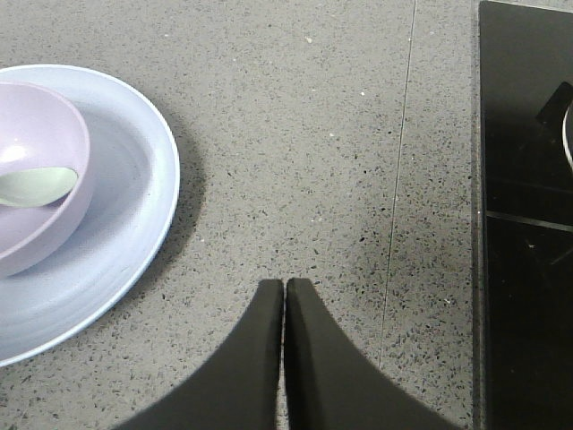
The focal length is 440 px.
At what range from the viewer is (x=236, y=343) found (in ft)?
0.271

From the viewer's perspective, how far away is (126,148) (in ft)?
1.075

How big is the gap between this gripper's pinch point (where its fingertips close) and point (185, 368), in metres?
0.162

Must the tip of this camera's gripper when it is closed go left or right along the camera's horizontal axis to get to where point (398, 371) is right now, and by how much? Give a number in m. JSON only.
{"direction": "right", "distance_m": 0.065}

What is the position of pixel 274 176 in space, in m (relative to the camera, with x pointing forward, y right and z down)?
(0.329, -0.009, -0.018)

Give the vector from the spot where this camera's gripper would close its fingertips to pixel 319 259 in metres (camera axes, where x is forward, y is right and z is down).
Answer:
(0.174, 0.022, 0.010)

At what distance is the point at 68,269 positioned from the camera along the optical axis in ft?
0.910

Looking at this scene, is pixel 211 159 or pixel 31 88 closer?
pixel 31 88

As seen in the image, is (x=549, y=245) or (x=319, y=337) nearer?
(x=319, y=337)

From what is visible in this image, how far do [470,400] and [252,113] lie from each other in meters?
0.253

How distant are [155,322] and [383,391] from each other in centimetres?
22.7

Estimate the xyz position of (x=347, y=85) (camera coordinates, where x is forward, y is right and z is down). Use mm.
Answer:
(380, 53, -99)

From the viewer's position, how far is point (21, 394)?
0.802ft

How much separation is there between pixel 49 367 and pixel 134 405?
55 millimetres

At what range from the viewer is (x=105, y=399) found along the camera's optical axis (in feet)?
0.804

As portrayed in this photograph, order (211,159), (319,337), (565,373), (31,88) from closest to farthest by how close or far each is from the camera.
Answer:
(319,337) < (565,373) < (31,88) < (211,159)

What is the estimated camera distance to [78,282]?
0.893 ft

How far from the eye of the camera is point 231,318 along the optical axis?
10.70 inches

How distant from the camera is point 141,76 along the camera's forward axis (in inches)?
14.92

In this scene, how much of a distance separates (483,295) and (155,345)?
206mm

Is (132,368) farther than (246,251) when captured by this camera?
No

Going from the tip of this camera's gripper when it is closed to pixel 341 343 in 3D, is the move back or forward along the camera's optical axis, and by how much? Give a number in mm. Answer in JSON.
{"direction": "back", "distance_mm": 37}

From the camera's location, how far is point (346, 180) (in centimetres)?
32.8

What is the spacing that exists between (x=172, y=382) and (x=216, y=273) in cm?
6.8

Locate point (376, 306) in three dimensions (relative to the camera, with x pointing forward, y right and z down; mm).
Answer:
(278, 57, 68)

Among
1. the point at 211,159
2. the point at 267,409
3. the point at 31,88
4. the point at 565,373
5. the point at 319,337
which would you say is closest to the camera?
the point at 267,409

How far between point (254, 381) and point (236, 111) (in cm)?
31.1
